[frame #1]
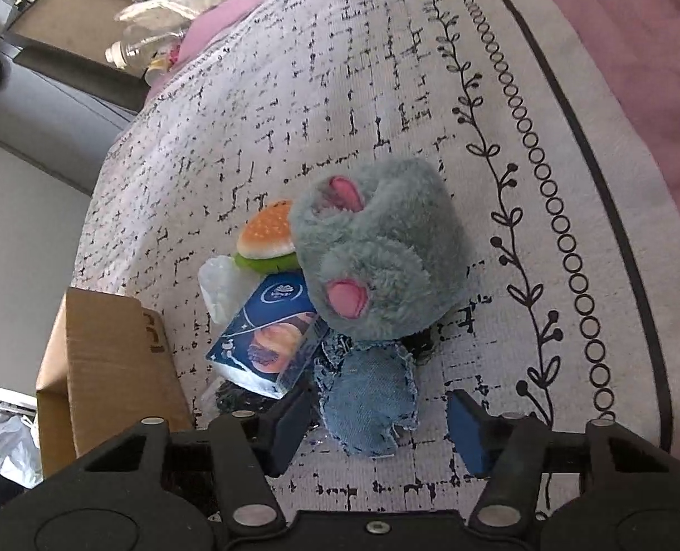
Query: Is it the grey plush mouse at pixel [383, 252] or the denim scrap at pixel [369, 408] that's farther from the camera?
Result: The denim scrap is further.
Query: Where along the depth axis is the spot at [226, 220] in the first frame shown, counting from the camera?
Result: Close to 0.342 meters.
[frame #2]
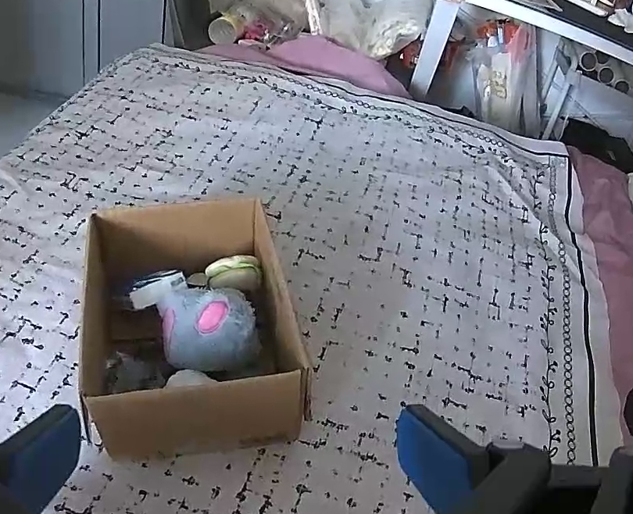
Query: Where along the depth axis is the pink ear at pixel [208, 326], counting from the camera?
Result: 0.421 meters, roughly.
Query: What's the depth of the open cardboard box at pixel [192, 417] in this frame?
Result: 0.380 meters.
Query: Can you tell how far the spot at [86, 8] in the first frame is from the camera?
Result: Maybe 0.775 meters.
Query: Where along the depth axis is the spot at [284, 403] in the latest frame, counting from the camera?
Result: Depth: 0.392 meters.
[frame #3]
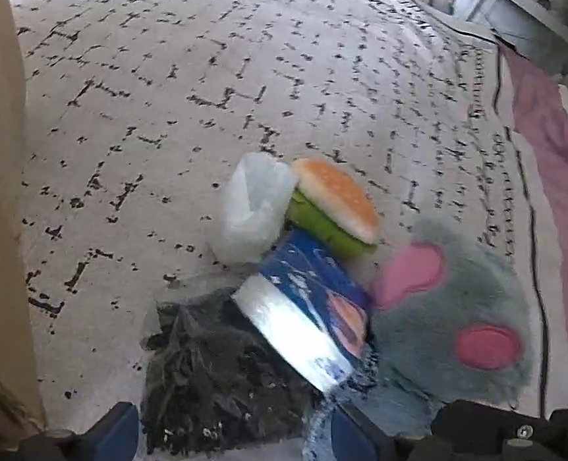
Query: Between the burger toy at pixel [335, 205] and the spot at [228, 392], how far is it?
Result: roughly 0.106 meters
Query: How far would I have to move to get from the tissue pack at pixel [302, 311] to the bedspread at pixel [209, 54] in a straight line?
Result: About 0.231 meters, straight-line.
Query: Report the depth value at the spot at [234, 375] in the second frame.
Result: 0.454 meters or so.
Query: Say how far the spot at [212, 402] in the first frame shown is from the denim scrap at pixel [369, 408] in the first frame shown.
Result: The distance is about 0.145 meters.
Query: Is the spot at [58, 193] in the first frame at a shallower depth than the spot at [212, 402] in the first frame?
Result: No.
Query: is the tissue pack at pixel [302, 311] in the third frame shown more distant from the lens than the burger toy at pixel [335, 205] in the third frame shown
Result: No.
